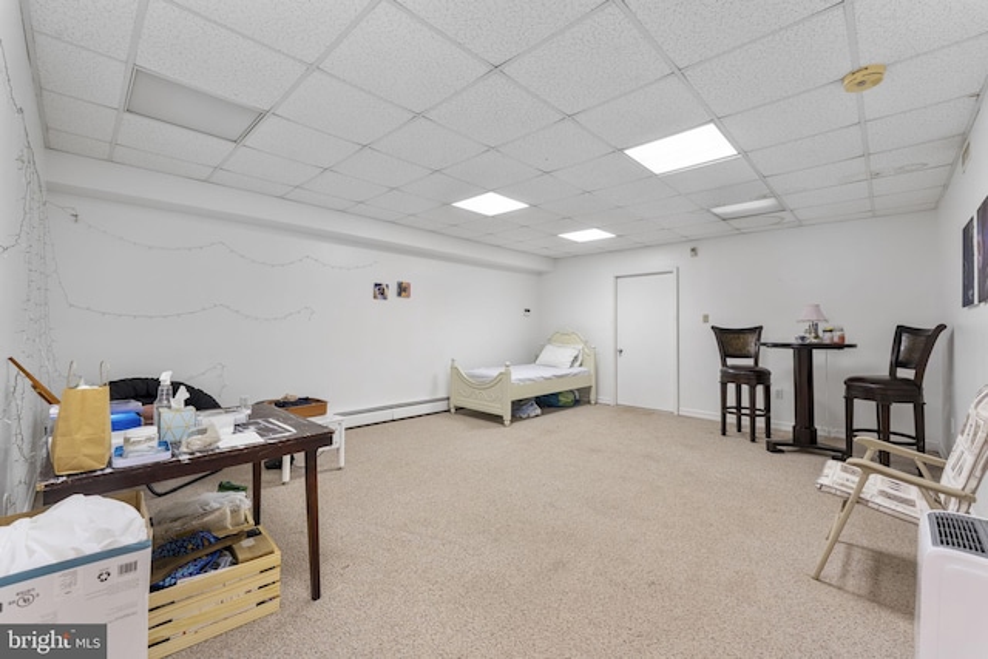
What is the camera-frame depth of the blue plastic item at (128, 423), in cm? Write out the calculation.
Edges: (110, 423), (142, 419)
True size parallel to the image plane: about 13.0 cm
Size in the image = sqrt((142 - 110)^2 + (423 - 419)^2) = 32 px
Focal length: about 420 px
Distance from the camera = focal length * true size / size in the image = 420 * 13.0 / 32 = 170.6 cm
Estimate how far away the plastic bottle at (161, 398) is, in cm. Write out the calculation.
Edges: (169, 371), (158, 427)
True size parallel to the image plane: about 23.2 cm
Size in the image = sqrt((169 - 158)^2 + (427 - 371)^2) = 57 px
Distance from the camera = focal length * true size / size in the image = 420 * 23.2 / 57 = 170.9 cm
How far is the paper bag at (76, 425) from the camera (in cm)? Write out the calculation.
Edges: (80, 385), (80, 473)
True size parallel to the image plane: about 27.5 cm
Size in the image = 473 - 385 = 88 px
Distance from the camera = focal length * true size / size in the image = 420 * 27.5 / 88 = 131.2 cm
